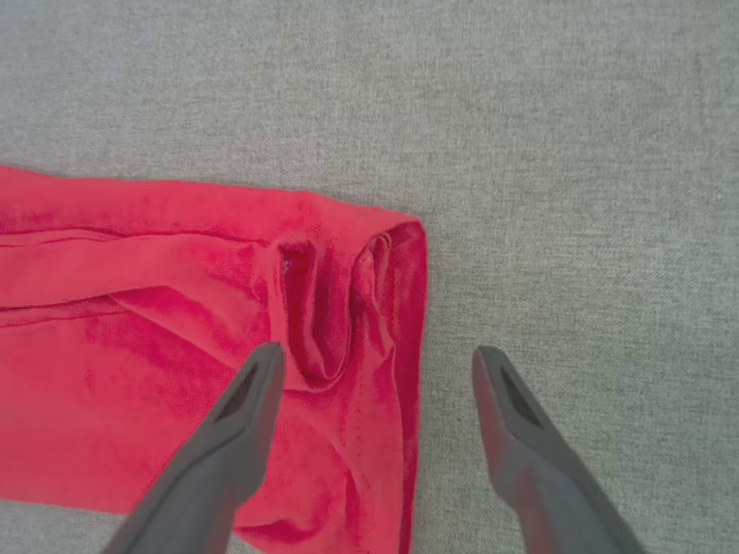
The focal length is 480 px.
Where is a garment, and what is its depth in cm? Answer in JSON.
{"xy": [15, 316], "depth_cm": 18.9}
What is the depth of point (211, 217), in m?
0.17
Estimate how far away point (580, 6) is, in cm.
16.9
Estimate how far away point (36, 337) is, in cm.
18.4
